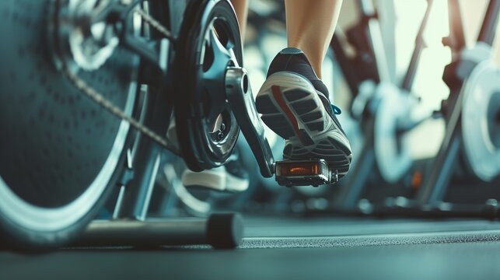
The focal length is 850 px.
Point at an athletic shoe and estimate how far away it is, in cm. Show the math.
Position in the image: (302, 111)
Edge pixels: (273, 60), (340, 176)
Size in the image = √((340 − 273)² + (176 − 60)²) = 134 px
Physical size ≈ 20.2 cm
Distance from the camera = focal length × physical size / size in the image = 850 × 20.2 / 134 = 128.1 cm
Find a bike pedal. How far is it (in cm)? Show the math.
Position in the image: (305, 173)
Edge pixels: (275, 172), (337, 174)
Size in the image = √((337 − 275)² + (174 − 172)²) = 62 px
Physical size ≈ 9.4 cm
Distance from the camera = focal length × physical size / size in the image = 850 × 9.4 / 62 = 128.9 cm
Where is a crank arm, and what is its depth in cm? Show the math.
Position in the image: (248, 117)
Edge pixels: (230, 67), (270, 176)
Size in the image = √((270 − 230)² + (176 − 67)²) = 116 px
Physical size ≈ 17.0 cm
Distance from the camera = focal length × physical size / size in the image = 850 × 17.0 / 116 = 124.6 cm
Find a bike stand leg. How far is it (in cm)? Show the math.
Position in the image: (166, 232)
Edge pixels: (72, 244), (242, 229)
Size in the image = √((242 − 72)² + (244 − 229)²) = 171 px
Physical size ≈ 27.0 cm
Distance from the camera = focal length × physical size / size in the image = 850 × 27.0 / 171 = 134.2 cm
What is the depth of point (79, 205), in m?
1.09
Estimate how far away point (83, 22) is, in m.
1.02
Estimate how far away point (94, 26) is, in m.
1.04
